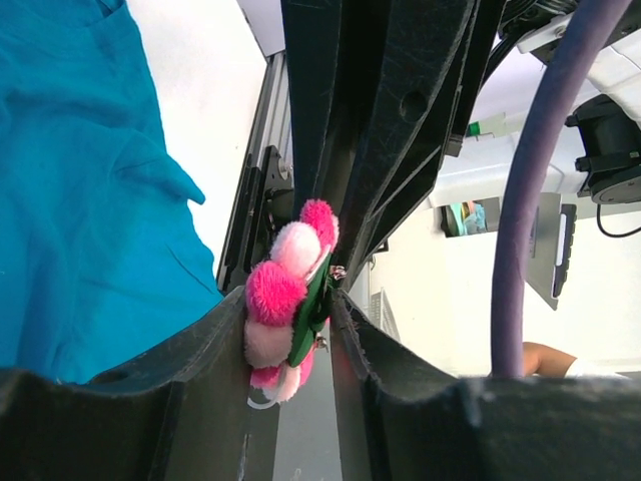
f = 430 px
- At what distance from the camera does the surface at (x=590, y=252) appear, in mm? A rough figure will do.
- 2378 mm
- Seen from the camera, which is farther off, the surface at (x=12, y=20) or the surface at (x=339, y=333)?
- the surface at (x=12, y=20)
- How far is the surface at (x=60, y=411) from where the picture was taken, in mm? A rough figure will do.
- 39 mm
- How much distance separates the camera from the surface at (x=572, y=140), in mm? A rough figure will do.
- 421 mm
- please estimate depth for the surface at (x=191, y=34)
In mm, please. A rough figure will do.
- 428 mm
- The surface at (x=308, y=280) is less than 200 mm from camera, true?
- yes
